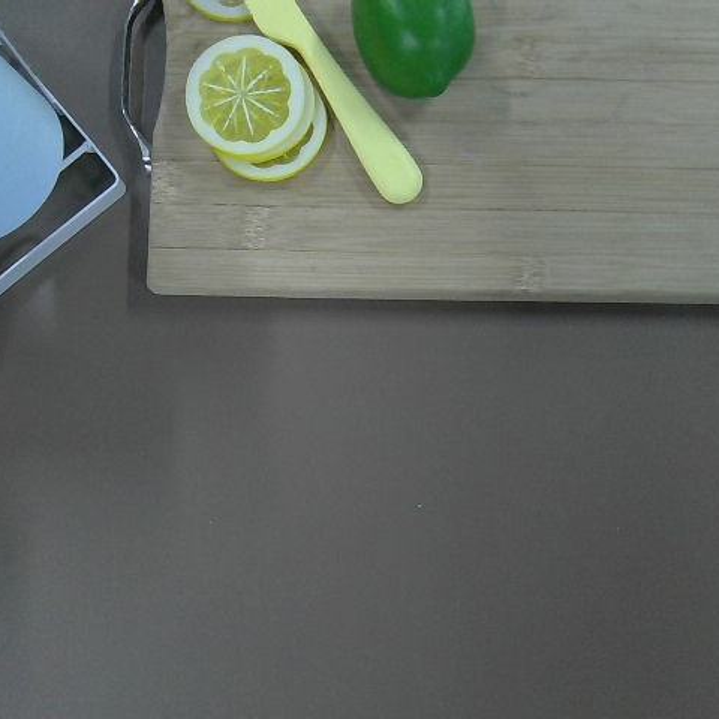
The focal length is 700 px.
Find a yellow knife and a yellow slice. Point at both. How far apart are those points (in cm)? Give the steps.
Yellow knife: at (390, 164), depth ≈ 33.3 cm
Yellow slice: at (249, 93), depth ≈ 33.2 cm
Gap in the image plane ≈ 7.5 cm
Depth gap = 33.3 - 33.2 = 0.1 cm
Distance = sqrt(gap in the image plane^2 + depth gap^2) = sqrt(7.5^2 + 0.1^2) = 7.5 cm
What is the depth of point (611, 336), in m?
0.347
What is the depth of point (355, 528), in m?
0.341
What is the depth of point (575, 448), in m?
0.342
